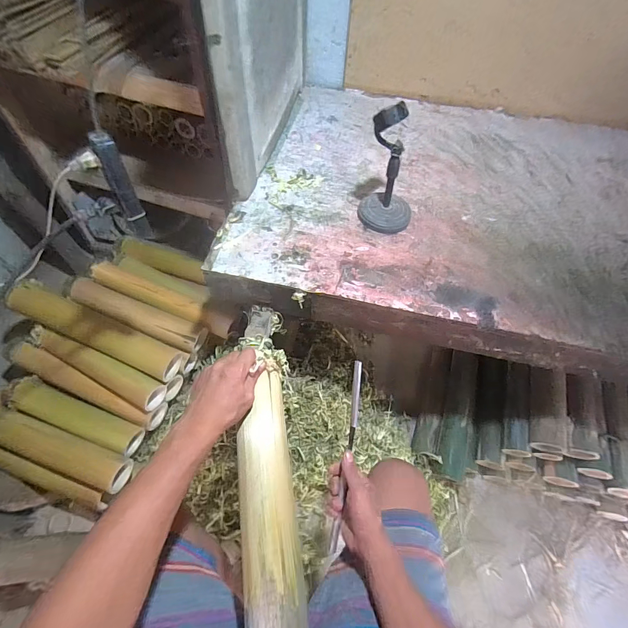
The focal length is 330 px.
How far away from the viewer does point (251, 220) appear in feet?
2.20

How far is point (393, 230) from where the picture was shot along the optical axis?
67.2 centimetres

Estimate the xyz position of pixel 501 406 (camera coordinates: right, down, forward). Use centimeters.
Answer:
(51.4, 25.4, 91.1)

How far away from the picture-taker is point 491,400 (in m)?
0.93

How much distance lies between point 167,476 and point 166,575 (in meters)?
0.20

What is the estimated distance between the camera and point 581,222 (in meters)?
0.70

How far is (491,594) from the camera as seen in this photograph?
83.0 centimetres

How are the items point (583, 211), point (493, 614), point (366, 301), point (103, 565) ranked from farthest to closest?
1. point (493, 614)
2. point (583, 211)
3. point (366, 301)
4. point (103, 565)

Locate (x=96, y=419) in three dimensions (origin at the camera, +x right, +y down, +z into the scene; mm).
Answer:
(-503, 245, 768)

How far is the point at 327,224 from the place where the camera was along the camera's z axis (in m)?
0.67

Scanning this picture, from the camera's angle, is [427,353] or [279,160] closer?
[279,160]

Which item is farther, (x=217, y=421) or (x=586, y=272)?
(x=586, y=272)

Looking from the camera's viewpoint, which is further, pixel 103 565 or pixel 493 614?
pixel 493 614

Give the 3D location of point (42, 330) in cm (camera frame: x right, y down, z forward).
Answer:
(-66.1, 4.1, 80.9)

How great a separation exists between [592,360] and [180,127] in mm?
1074

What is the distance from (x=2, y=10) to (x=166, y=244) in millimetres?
609

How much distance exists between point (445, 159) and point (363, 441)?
0.73m

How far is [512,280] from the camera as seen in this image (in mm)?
619

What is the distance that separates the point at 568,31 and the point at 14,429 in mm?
1518

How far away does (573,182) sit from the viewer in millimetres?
772

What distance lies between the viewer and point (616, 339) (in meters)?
0.57

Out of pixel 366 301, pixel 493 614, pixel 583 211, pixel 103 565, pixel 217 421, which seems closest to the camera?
pixel 103 565

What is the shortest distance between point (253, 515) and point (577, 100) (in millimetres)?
1186
